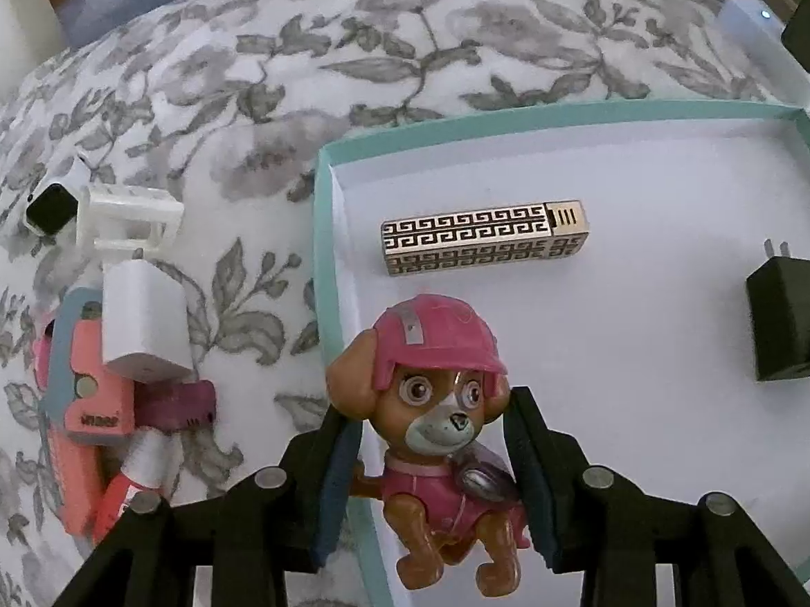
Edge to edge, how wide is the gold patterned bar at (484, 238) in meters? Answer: 0.021 m
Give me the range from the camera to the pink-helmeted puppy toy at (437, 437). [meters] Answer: 0.090 m
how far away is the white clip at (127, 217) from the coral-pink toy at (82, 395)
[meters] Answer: 0.082 m
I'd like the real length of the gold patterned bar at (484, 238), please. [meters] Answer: 0.079 m
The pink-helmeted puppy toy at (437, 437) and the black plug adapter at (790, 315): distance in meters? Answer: 0.153 m
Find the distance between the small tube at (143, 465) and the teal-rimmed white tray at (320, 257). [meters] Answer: 0.116 m
